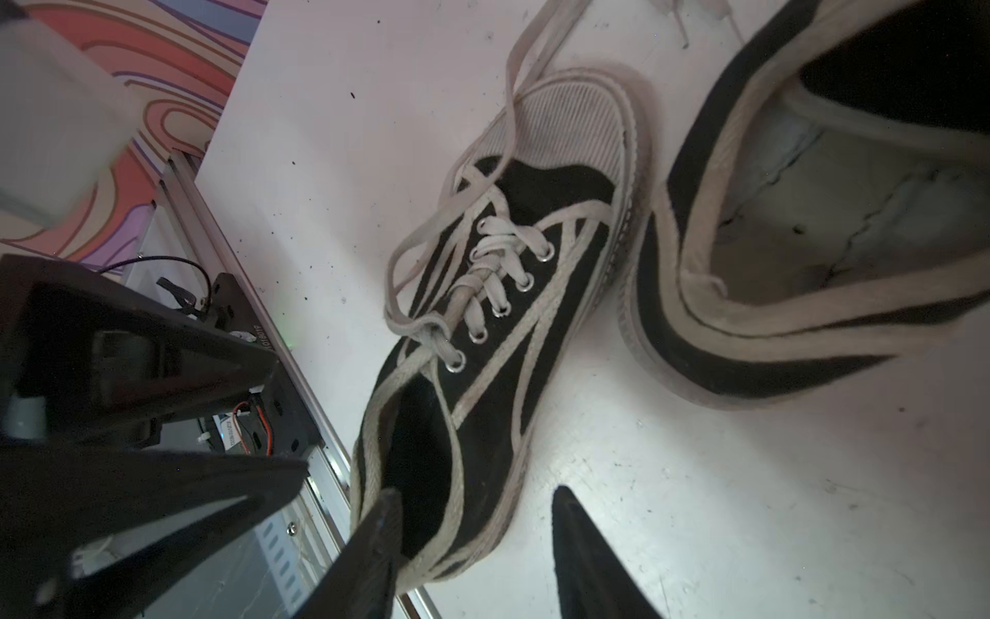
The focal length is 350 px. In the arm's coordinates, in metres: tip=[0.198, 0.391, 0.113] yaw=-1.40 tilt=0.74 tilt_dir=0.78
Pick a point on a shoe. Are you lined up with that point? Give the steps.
Shoe: pixel (795, 230)
Going straight down, the gripper lands at: (570, 433)
Gap right in the image ≈ 0.096 m
Gap up in the image ≈ 0.085 m
Image right, in the arm's axes = (cos(yaw), sin(yaw)) = (cos(-1.40), sin(-1.40)) = (0.170, -0.985)
Image up, in the arm's axes = (-sin(yaw), cos(yaw)) = (0.985, 0.170)
Move = gap right × image right + gap up × image up = 0.096 × (0.170, -0.985) + 0.085 × (0.985, 0.170) = (0.100, -0.080) m
Goal = tip + move = (0.198, 0.391) + (0.100, -0.080) = (0.298, 0.311) m
Length of the move = √(0.100² + (-0.080)²) = 0.128 m
Lined up (within 0.02 m)? 0.128 ≥ 0.02, so no
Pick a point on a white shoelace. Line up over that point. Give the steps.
White shoelace: pixel (496, 252)
Going straight down, the gripper lands at: (570, 433)
Gap right in the image ≈ -0.021 m
Gap up in the image ≈ 0.084 m
Image right, in the arm's axes = (cos(yaw), sin(yaw)) = (cos(-1.40), sin(-1.40)) = (0.170, -0.985)
Image up, in the arm's axes = (-sin(yaw), cos(yaw)) = (0.985, 0.170)
Move = gap right × image right + gap up × image up = -0.021 × (0.170, -0.985) + 0.084 × (0.985, 0.170) = (0.079, 0.035) m
Goal = tip + move = (0.198, 0.391) + (0.079, 0.035) = (0.277, 0.426) m
Length of the move = √(0.079² + 0.035²) = 0.086 m
Lined up already (within 0.02 m)? 0.086 ≥ 0.02, so no
